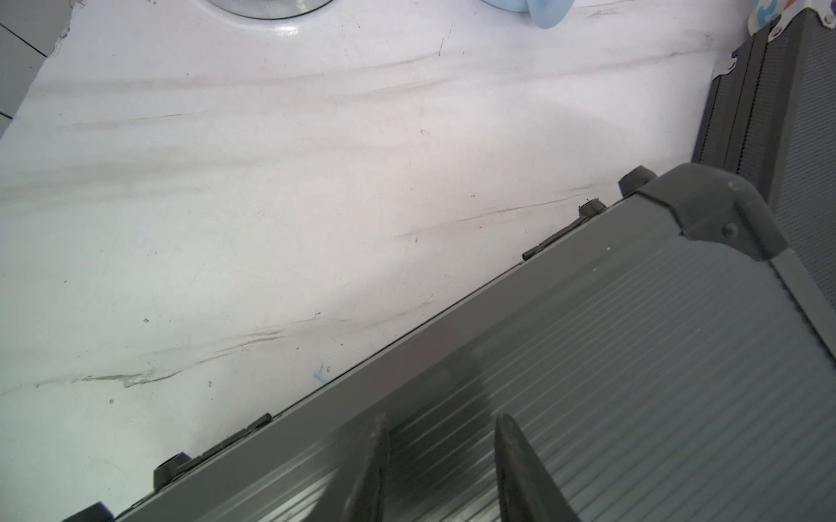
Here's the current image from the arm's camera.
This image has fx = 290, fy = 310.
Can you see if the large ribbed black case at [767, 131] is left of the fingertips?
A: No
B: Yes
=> A: No
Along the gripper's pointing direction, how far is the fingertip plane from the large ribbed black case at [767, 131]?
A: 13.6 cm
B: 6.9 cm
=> A: 13.6 cm
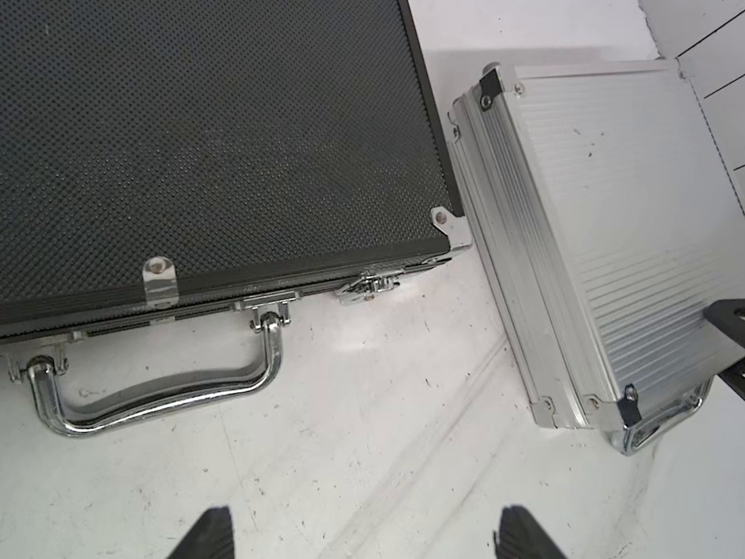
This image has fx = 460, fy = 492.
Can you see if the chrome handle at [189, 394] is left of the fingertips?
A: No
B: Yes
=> B: Yes
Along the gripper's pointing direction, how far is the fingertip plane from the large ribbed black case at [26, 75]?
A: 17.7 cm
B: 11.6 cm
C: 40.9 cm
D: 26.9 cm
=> B: 11.6 cm
